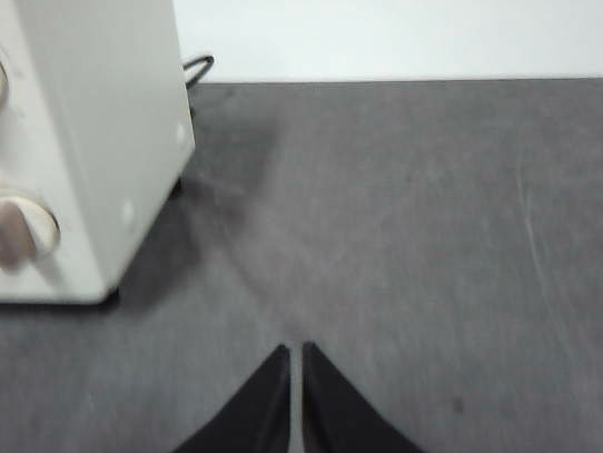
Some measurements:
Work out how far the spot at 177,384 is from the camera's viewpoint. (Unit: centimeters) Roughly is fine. About 26 cm from the camera.
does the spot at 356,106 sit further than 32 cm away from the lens Yes
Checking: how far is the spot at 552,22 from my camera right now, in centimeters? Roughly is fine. Estimated at 64 cm.
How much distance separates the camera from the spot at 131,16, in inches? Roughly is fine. 12 in.
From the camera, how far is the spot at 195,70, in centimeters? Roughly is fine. Around 67 cm.
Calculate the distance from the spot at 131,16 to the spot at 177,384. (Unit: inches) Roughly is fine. Best guess: 8 in.
